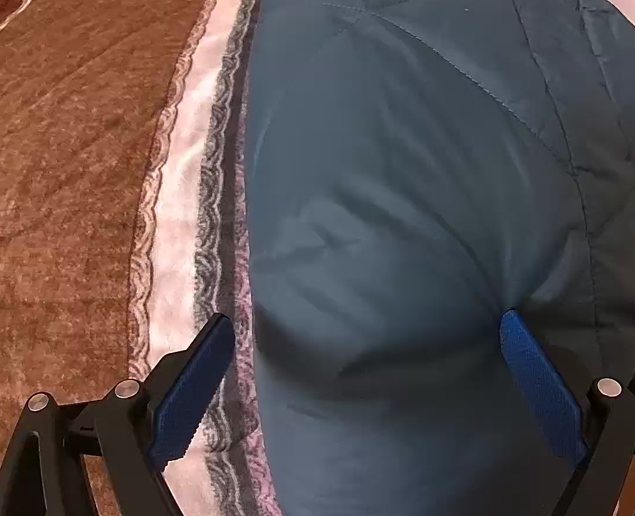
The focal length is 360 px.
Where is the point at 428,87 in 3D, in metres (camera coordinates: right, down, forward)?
(0.038, -0.059, 0.112)

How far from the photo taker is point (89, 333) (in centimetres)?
17.0

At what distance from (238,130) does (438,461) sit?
196 millimetres

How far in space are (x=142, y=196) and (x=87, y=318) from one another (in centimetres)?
7.6

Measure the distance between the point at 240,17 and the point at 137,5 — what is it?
0.11m

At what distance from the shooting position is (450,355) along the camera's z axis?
0.10 metres

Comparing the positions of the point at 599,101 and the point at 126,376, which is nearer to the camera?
the point at 599,101

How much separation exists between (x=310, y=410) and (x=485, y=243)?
0.08 m

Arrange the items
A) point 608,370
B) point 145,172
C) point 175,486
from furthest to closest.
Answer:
point 145,172 > point 175,486 > point 608,370

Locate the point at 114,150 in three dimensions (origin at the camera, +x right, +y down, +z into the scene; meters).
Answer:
(-0.123, -0.060, 0.185)

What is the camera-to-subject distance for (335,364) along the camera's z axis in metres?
0.11

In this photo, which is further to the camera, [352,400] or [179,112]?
[179,112]

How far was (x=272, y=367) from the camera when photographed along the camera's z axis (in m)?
0.13

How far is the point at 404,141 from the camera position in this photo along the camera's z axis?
11.0cm

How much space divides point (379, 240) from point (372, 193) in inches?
0.60

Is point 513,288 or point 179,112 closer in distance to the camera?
point 513,288

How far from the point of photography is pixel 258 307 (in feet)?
0.45

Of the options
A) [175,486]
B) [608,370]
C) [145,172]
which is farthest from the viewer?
[145,172]

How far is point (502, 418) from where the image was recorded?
0.10 metres

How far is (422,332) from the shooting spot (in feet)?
0.34

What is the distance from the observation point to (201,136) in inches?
7.91

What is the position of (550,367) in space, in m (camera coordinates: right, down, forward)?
(0.056, 0.029, 0.073)

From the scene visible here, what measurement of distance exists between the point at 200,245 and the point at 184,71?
13.5 centimetres
